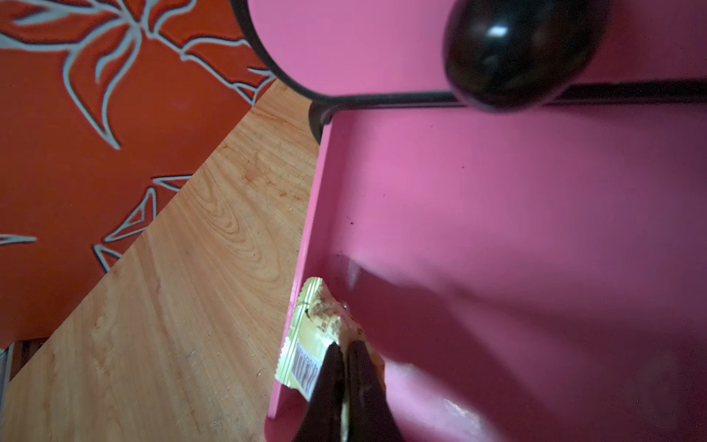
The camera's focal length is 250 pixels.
For this image, determine the depth of the surface at (x=171, y=170). (in centimeters) A rough figure will do. Number only.
Answer:
42
Could you figure out which of the surface at (x=407, y=413) and the surface at (x=405, y=47) is farther away?
Answer:
surface at (x=407, y=413)
How far does the pale yellow cookie at (x=305, y=343) sit from the surface at (x=407, y=413), in centimeters? A rough figure will do. Number only.
Answer:
7
What's the depth to the pale yellow cookie at (x=305, y=343), in centimeters? A rough figure will do. Number only.
Answer:
11
